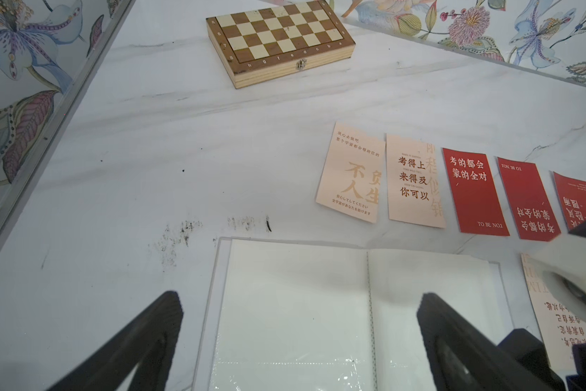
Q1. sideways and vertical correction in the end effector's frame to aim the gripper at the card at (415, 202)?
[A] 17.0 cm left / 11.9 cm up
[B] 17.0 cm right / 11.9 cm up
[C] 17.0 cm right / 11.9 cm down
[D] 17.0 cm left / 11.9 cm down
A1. C

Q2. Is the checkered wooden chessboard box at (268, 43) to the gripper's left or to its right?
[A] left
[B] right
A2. A

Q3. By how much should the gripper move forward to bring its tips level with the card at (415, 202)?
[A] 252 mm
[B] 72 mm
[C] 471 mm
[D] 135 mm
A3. A

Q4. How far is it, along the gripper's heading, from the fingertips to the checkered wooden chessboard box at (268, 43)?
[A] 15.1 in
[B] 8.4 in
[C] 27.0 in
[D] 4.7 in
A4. A

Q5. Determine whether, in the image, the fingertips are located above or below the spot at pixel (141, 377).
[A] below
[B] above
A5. B

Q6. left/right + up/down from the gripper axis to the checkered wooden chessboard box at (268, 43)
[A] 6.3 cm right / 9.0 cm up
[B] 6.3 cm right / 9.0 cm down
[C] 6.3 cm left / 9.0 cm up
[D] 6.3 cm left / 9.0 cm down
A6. C

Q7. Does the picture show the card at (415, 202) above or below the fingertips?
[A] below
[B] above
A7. B

